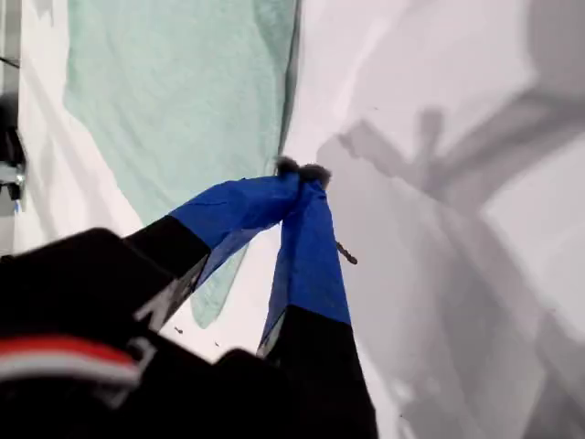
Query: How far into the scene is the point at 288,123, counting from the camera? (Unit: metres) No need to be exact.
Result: 0.23 metres.
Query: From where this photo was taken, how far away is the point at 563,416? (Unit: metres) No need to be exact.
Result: 0.15 metres.
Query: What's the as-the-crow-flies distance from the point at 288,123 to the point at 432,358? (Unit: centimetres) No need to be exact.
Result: 13 centimetres.
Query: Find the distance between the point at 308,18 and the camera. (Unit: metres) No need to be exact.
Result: 0.21 metres.
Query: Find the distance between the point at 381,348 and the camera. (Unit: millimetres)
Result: 209 millimetres.
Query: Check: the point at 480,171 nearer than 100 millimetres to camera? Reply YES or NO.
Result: NO.
